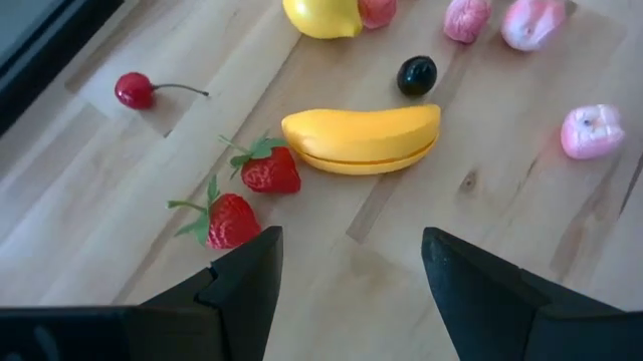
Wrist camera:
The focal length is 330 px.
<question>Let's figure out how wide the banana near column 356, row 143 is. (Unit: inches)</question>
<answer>1.4</answer>
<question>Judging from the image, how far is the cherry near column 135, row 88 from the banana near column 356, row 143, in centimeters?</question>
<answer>14.4</answer>
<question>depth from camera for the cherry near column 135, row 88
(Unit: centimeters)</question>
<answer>20.2</answer>
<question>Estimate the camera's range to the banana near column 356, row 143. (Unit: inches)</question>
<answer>6.9</answer>
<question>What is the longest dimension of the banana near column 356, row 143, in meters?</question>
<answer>0.085</answer>
